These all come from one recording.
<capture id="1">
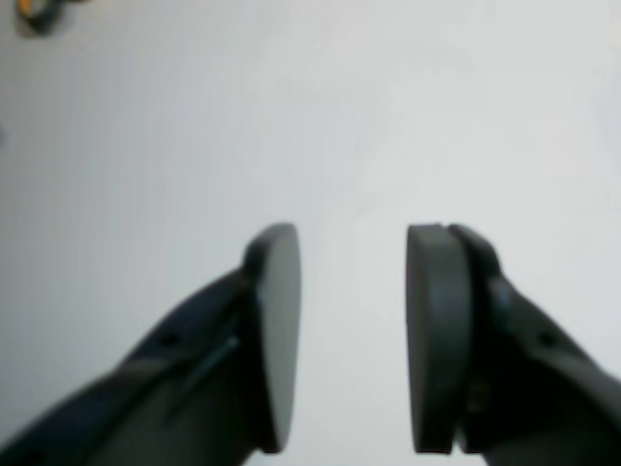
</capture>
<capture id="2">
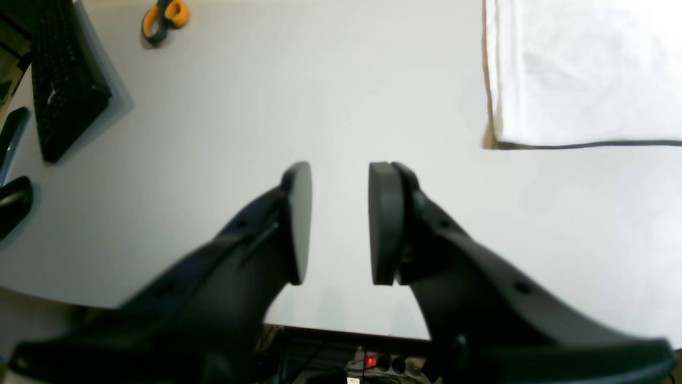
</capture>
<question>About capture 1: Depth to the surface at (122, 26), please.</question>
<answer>416 millimeters.</answer>
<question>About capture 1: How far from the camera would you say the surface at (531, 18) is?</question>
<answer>284 millimeters.</answer>
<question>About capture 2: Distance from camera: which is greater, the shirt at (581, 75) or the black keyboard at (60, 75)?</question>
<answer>The black keyboard.</answer>
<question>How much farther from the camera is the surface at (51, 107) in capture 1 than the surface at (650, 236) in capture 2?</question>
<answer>234 millimeters.</answer>
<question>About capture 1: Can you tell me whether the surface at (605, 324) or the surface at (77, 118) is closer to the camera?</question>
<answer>The surface at (605, 324).</answer>
